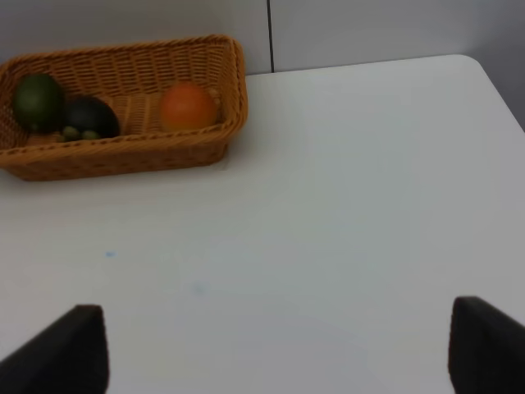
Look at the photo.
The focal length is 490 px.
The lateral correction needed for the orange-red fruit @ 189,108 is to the left.
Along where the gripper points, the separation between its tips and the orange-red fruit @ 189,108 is 44 centimeters.
